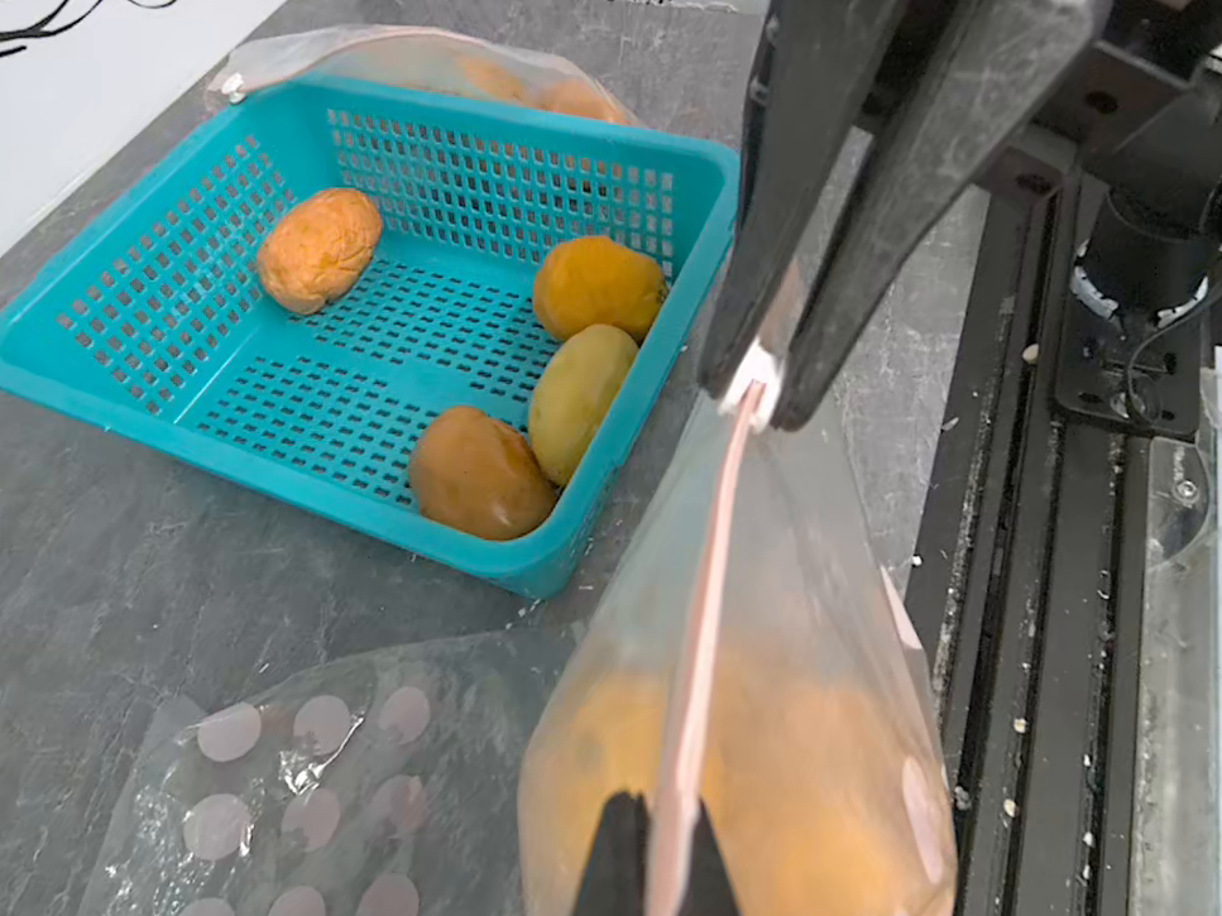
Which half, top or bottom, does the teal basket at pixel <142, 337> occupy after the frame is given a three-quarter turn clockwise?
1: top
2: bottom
2
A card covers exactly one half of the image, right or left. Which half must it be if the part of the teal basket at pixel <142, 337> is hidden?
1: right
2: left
2
